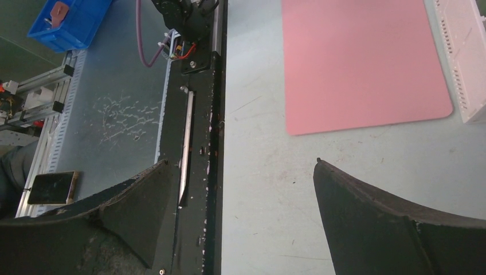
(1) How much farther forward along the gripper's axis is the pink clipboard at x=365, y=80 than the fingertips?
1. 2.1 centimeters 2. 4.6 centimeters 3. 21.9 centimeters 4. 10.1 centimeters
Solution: 3. 21.9 centimeters
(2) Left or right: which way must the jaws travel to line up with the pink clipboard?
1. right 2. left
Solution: 1. right
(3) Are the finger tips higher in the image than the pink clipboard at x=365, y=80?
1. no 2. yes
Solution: 1. no
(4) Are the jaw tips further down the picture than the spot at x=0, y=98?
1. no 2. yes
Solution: 2. yes
